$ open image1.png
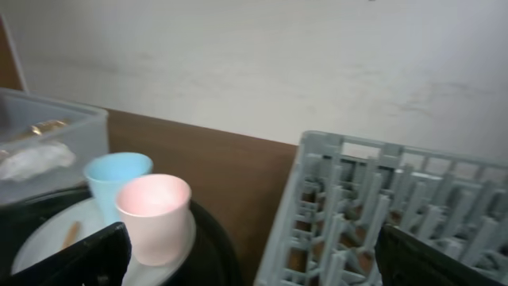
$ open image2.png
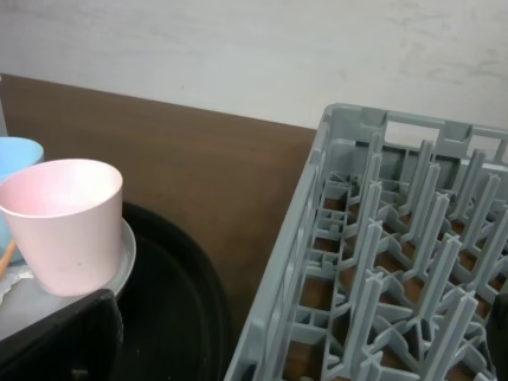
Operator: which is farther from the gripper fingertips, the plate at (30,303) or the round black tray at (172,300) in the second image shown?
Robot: The plate.
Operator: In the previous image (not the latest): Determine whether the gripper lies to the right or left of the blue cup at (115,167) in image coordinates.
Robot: Right.
